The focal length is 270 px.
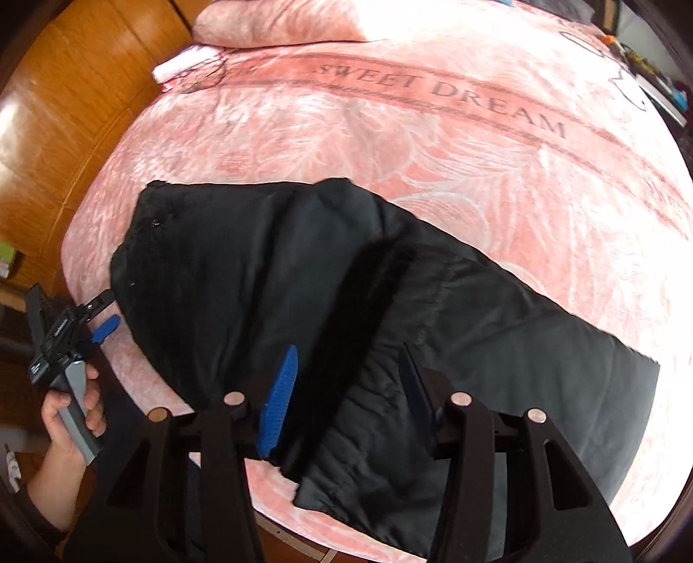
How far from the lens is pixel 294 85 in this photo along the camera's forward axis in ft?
1.184

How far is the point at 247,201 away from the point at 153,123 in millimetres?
597

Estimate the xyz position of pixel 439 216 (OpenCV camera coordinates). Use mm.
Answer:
(90, -66, 244)

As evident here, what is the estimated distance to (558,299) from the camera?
0.637ft

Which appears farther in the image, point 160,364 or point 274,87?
point 274,87

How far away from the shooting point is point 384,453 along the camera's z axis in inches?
5.62

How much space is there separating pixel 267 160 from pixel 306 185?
103mm

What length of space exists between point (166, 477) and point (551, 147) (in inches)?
17.00

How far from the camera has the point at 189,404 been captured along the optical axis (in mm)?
228

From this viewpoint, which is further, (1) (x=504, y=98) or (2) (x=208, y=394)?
(1) (x=504, y=98)

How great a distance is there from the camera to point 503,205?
0.760 feet

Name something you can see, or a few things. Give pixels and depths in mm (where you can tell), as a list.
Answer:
- orange-brown wooden panel (69, 113)
- pants (269, 277): 224 mm

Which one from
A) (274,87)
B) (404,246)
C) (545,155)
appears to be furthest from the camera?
(274,87)

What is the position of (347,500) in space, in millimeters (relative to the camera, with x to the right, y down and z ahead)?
(-1, 147, 136)

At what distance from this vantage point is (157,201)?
0.283 m

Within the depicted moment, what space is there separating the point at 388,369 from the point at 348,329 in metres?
0.050

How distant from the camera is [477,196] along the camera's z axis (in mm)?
240

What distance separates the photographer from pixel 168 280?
0.779 feet
